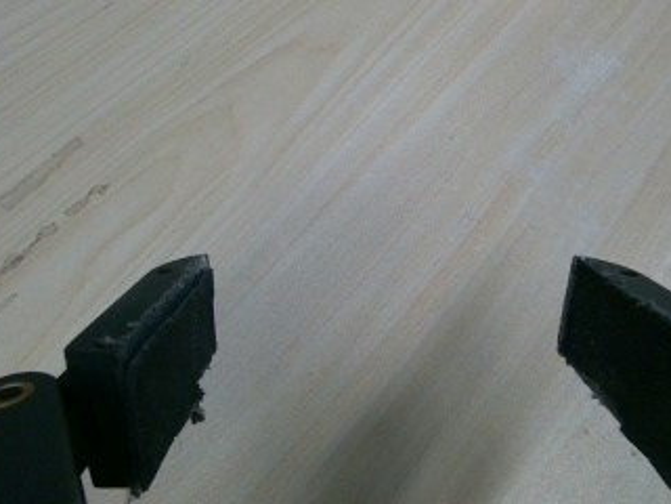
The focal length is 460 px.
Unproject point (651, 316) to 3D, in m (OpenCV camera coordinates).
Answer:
(0.052, 0.011, 0.073)

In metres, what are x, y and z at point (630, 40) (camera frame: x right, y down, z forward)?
(0.128, -0.092, 0.192)

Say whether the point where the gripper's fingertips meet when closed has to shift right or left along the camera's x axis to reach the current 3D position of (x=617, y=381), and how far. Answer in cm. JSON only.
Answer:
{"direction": "right", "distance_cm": 3.9}

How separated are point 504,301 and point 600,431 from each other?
48 millimetres

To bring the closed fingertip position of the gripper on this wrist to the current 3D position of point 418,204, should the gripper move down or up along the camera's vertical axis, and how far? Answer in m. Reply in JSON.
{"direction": "up", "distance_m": 0.025}

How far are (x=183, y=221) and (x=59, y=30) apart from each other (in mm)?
121

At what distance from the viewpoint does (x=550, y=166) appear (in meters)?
0.17

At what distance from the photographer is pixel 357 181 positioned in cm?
17.3

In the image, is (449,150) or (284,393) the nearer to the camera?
(284,393)

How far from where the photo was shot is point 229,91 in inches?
7.58

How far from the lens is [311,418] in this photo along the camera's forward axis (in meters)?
0.14

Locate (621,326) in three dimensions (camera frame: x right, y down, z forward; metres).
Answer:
(0.051, 0.013, 0.080)

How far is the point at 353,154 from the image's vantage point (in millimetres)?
178

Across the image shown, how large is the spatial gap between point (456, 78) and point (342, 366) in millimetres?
127

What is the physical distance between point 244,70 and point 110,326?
154 mm

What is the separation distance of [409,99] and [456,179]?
4.1 cm

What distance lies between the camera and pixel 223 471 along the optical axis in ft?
0.46

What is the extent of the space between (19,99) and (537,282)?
0.730 ft

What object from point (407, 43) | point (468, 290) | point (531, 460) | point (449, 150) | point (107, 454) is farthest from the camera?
point (407, 43)

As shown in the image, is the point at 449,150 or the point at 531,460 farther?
the point at 449,150

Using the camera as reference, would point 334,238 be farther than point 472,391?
Yes

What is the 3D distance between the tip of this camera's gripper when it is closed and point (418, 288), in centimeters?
4.7

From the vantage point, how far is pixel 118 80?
198 mm

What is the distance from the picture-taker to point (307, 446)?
0.461 ft

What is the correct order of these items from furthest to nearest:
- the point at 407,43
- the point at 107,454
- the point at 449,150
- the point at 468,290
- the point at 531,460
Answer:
the point at 407,43 > the point at 449,150 > the point at 468,290 > the point at 531,460 > the point at 107,454

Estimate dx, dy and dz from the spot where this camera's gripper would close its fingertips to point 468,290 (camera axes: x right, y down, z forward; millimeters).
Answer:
(33, 6, 42)

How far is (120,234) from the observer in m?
0.17
